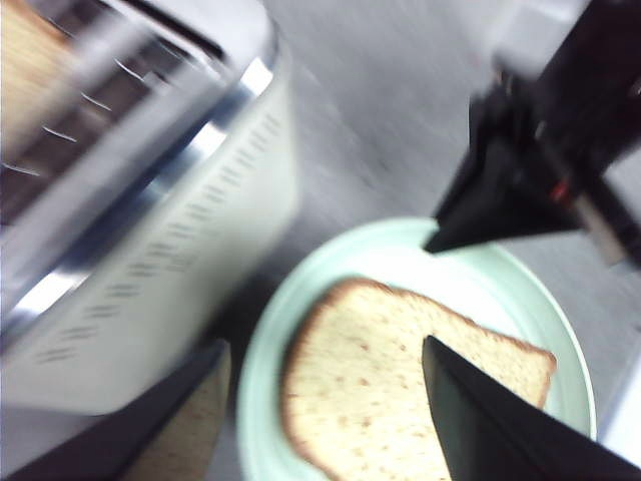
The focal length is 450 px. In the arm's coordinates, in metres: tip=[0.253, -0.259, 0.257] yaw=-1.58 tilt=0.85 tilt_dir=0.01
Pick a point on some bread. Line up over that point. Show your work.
Bread: at (371, 400)
Spot straight below the gripper: (337, 413)
Gap right in the picture ≈ 0.017 m
Gap up in the picture ≈ 0.007 m
Picture right, in the arm's axes = (cos(yaw), sin(yaw)) = (cos(-1.58), sin(-1.58)) = (-0.009, -1.000)
Picture up, in the arm's axes = (-sin(yaw), cos(yaw)) = (1.000, -0.009)
Move = gap right × picture right + gap up × picture up = 0.017 × (-0.009, -1.000) + 0.007 × (1.000, -0.009) = (0.007, -0.017) m
Target = tip + move = (0.253, -0.259) + (0.007, -0.017) = (0.260, -0.276) m
Length of the move = √(0.007² + (-0.017)²) = 0.018 m
Already lined up (within 0.02 m)? 0.018 < 0.02, so yes
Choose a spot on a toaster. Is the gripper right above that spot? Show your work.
Toaster: at (150, 229)
Spot straight below the gripper: (337, 413)
Gap right in the picture ≈ -0.086 m
Gap up in the picture ≈ 0.074 m
Picture right, in the arm's axes = (cos(yaw), sin(yaw)) = (cos(-1.58), sin(-1.58)) = (-0.009, -1.000)
Picture up, in the arm's axes = (-sin(yaw), cos(yaw)) = (1.000, -0.009)
Move = gap right × picture right + gap up × picture up = -0.086 × (-0.009, -1.000) + 0.074 × (1.000, -0.009) = (0.075, 0.085) m
Target = tip + move = (0.253, -0.259) + (0.075, 0.085) = (0.328, -0.174) m
Length of the move = √(0.075² + 0.085²) = 0.113 m
Lined up (within 0.02 m)? 0.113 ≥ 0.02, so no
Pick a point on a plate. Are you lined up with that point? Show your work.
Plate: at (521, 290)
Spot straight below the gripper: (337, 413)
Gap right in the picture ≈ 0.112 m
Gap up in the picture ≈ 0.072 m
Picture right, in the arm's axes = (cos(yaw), sin(yaw)) = (cos(-1.58), sin(-1.58)) = (-0.009, -1.000)
Picture up, in the arm's axes = (-sin(yaw), cos(yaw)) = (1.000, -0.009)
Move = gap right × picture right + gap up × picture up = 0.112 × (-0.009, -1.000) + 0.072 × (1.000, -0.009) = (0.071, -0.113) m
Target = tip + move = (0.253, -0.259) + (0.071, -0.113) = (0.324, -0.372) m
Length of the move = √(0.071² + (-0.113)²) = 0.133 m
Lined up (within 0.02 m)? 0.133 ≥ 0.02, so no
